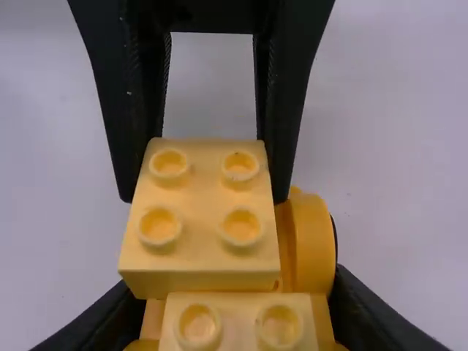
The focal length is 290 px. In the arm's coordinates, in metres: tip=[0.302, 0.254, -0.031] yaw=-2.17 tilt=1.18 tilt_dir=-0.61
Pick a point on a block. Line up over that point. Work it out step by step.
Block: pixel (200, 234)
Spot straight below the gripper: (236, 283)
Error right in the image ≈ -0.009 m
Error up in the image ≈ -0.005 m, ignoring height (the point only appears above the landing spot because of the viewpoint)
Image right, in the arm's axes = (cos(yaw), sin(yaw)) = (cos(-2.17), sin(-2.17)) = (-0.564, -0.826)
Image up, in the arm's axes = (-sin(yaw), cos(yaw)) = (0.826, -0.564)
Move = error right × image right + error up × image up = -0.009 × (-0.564, -0.826) + (-0.005) × (0.826, -0.564) = (0.001, 0.010) m
New position = tip + move = (0.302, 0.254) + (0.001, 0.010) = (0.303, 0.264) m
Length of the move = √(0.001² + 0.010²) = 0.010 m
Lined up already (within 0.02 m)? 0.010 < 0.02, so yes
